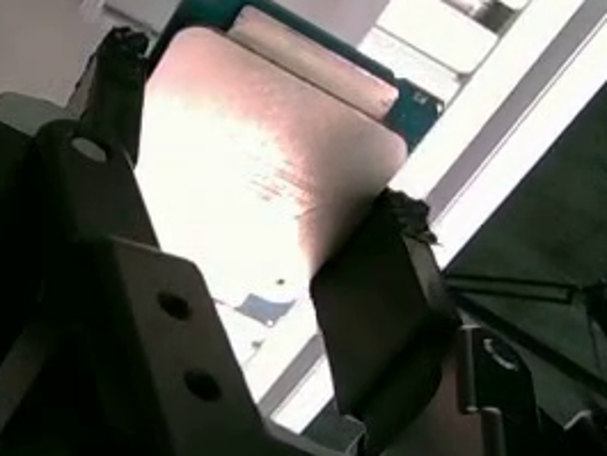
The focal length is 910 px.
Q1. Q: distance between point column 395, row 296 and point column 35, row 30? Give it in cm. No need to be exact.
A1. Around 16 cm.

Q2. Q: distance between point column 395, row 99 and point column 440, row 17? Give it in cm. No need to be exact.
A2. Around 13 cm.

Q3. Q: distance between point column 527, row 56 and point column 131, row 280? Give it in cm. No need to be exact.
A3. Around 22 cm.

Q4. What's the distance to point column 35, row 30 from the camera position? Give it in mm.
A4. Around 252 mm.

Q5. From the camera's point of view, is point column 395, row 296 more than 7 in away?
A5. No.

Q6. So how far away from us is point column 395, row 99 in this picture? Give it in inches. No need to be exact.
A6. Around 6 in.

